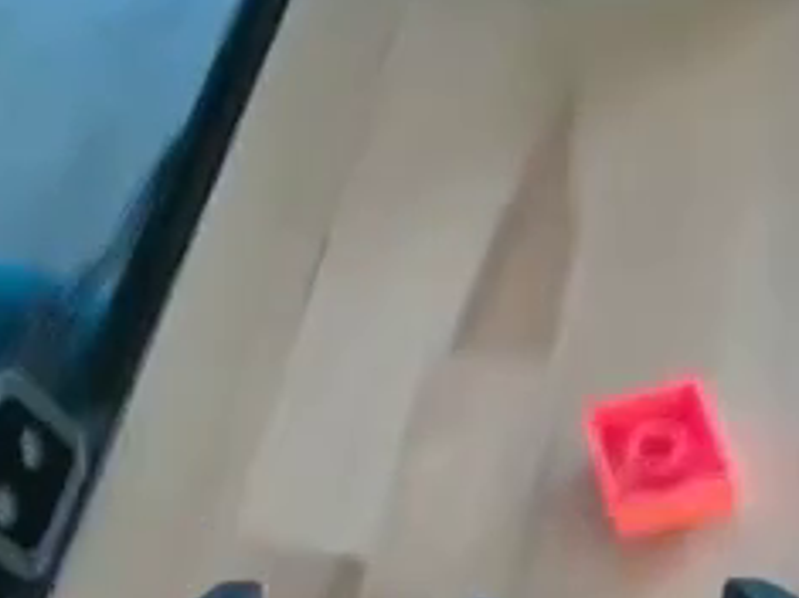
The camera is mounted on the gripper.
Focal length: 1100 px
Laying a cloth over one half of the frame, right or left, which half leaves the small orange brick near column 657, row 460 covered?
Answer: right
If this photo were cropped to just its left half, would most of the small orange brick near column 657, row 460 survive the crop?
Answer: no
